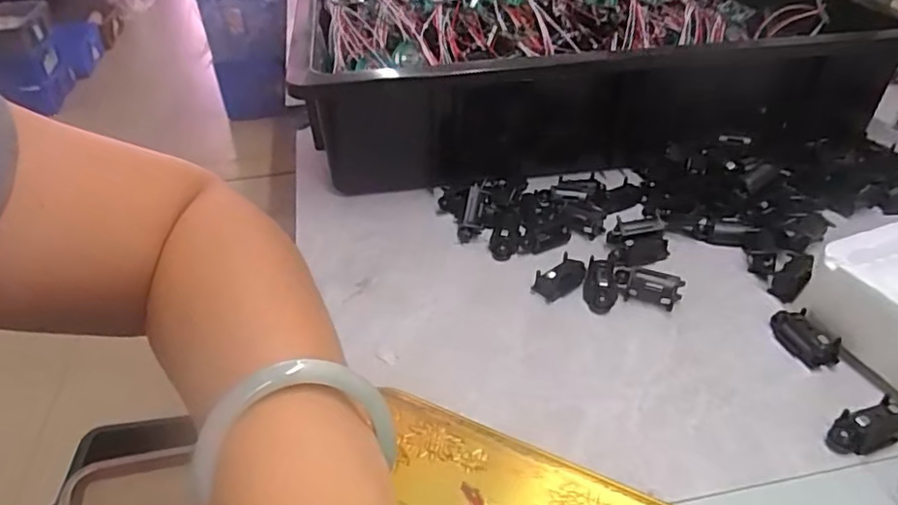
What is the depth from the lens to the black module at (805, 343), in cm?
30.9
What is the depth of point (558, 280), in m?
0.344
